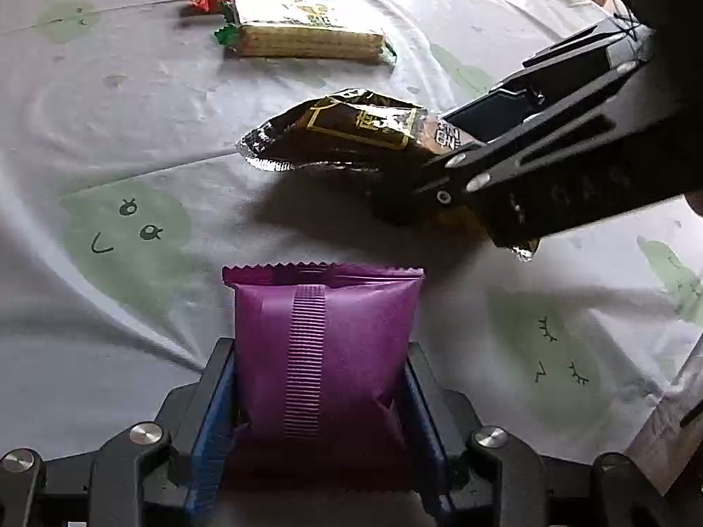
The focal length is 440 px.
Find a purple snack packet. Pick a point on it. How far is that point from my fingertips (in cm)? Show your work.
Where the fingertips would meet: pixel (316, 349), depth ≈ 13.1 cm
Purple snack packet: pixel (320, 334), depth ≈ 10.0 cm
Ahead = object depth − fingertip depth = 10.0 − 13.1 = -3.1 cm
Right of the fingertips ≈ 0.1 cm
Down from the fingertips ≈ -1.2 cm
Distance = √(ahead² + right² + down²) = √((-3.1)² + 0.1² + (-1.2)²) = 3.3 cm
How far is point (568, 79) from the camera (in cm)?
14.9
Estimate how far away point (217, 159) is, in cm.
17.6
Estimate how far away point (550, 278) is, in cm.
16.8
